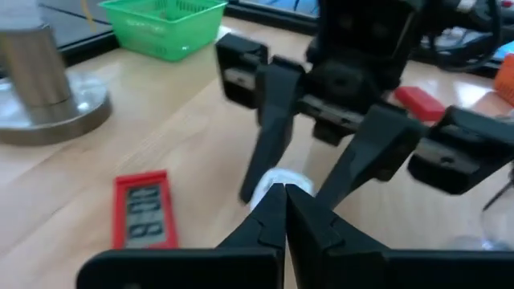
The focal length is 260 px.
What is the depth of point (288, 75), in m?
0.15
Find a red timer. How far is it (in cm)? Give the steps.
Position in the image: (143, 224)
Endpoints: (114, 209), (171, 209)
Span in pixels = 171 − 114 = 57 px
Real span ≈ 3.3 cm
Distance = focal length × real span / span in pixels = 260 × 3.3 / 57 = 15.1 cm
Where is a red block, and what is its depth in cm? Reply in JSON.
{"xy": [426, 107], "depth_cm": 30.8}
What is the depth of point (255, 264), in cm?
3.6
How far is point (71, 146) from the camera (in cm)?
21.0
